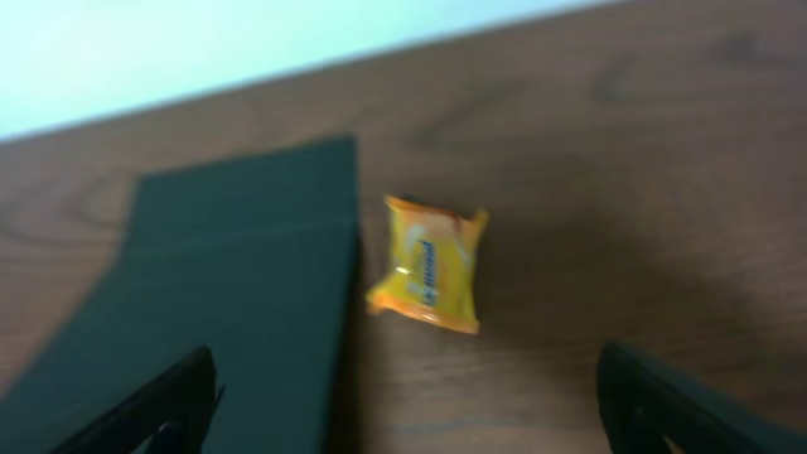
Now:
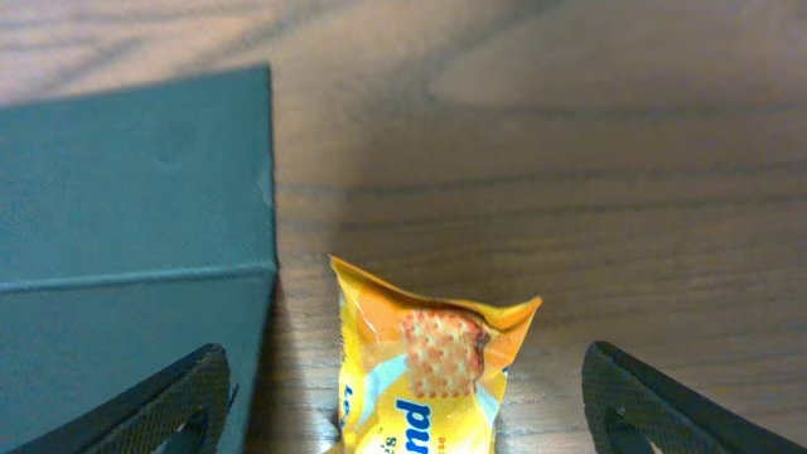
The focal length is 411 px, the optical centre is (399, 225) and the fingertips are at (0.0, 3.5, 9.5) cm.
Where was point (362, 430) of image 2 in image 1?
[404, 258]
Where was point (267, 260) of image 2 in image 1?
[352, 217]
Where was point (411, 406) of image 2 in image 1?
[426, 243]
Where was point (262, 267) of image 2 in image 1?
[349, 221]
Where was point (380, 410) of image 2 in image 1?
[412, 246]
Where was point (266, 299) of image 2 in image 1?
[352, 231]
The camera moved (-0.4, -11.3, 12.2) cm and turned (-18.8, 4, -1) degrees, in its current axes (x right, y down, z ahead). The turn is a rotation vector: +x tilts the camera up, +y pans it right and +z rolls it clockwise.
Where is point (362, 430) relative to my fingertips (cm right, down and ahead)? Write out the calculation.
Same point in image 1: (404, 258)
Lens distortion: small
With the camera's turn undone = (404, 258) rotated by (18.8, -4, 1) degrees = (375, 121)
Disparity in y = 121 - 430 = -309 px
Pixels from centre = 121 - 225 = -104 px
Depth = (focal length * move down - pixels from centre * move ahead) / disparity = (411 * (-11.3) - (-104) * 12.2) / (-309) = (-4644.3 - (-1268.8)) / (-309) = -3375.5 / (-309) = 10.9 cm
Right of the camera = (x - centre x) * depth / focal length = (362 - 399) * 10.9 / 411 = -1.0 cm
Down from the camera = (y - centre y) * depth / focal length = (430 - 225) * 10.9 / 411 = 5.4 cm
Offset = (right, down, depth) - fingertips = (-1.0, 5.4, 10.9) - (0.0, 3.5, 9.5) = (-1.0, 1.9, 1.4) cm
Between the fingers? no
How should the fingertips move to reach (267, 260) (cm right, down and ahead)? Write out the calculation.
Same point in image 1: (352, 217)
Lens distortion: small
With the camera's turn undone = (352, 217) rotated by (18.8, -4, 1) degrees = (320, 74)
Disparity in y = 74 - 260 = -186 px
Pixels from centre = 74 - 225 = -151 px
Depth = (focal length * move down - pixels from centre * move ahead) / disparity = (411 * (-11.3) - (-151) * 12.2) / (-186) = (-4644.3 - (-1842.2)) / (-186) = -2802.1 / (-186) = 15.1 cm
Right of the camera = (x - centre x) * depth / focal length = (267 - 399) * 15.1 / 411 = -4.8 cm
Down from the camera = (y - centre y) * depth / focal length = (260 - 225) * 15.1 / 411 = 1.3 cm
Offset = (right, down, depth) - fingertips = (-4.8, 1.3, 15.1) - (0.0, 3.5, 9.5) = (-4.8, -2.2, 5.6) cm
Between the fingers? no
